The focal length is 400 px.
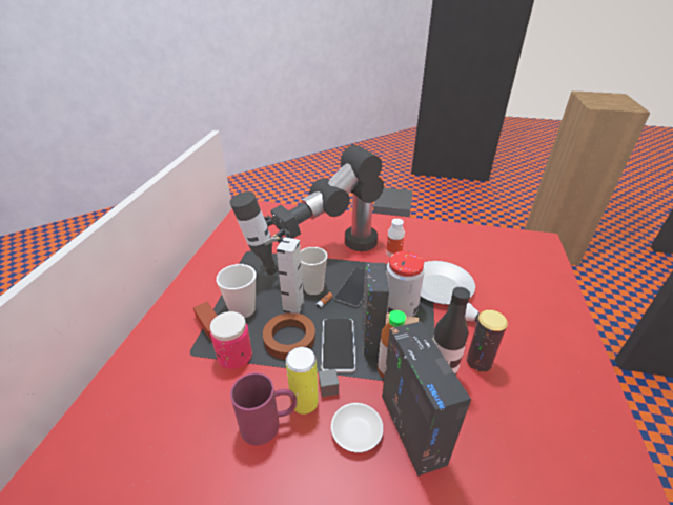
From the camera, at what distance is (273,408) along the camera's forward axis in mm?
681

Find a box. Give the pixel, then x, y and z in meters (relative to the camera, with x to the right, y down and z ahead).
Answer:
(423, 398), at (0.126, 0.211, 0.581)

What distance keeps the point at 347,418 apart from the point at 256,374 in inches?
7.59

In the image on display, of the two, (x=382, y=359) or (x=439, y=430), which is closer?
(x=439, y=430)

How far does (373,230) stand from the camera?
118.8cm

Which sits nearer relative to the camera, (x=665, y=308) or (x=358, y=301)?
(x=358, y=301)

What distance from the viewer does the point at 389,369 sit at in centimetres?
70.6

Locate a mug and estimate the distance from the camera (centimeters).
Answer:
[261,418], 66.1 centimeters

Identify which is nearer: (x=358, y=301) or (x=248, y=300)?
(x=248, y=300)

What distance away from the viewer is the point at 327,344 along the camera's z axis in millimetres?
876

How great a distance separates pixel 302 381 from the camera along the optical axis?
0.689 m

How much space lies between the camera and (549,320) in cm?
94.8

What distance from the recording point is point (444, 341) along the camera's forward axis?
2.374 ft

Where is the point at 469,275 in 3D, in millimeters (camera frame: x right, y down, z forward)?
(348, 59, 1047)

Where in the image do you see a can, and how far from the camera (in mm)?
[486,340], 771 mm

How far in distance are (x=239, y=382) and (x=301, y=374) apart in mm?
109

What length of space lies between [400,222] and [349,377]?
45.6 centimetres

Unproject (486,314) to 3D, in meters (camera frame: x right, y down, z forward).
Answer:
(0.291, 0.120, 0.778)

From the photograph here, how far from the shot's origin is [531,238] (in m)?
1.221

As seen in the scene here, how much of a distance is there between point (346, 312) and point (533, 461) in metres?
0.470
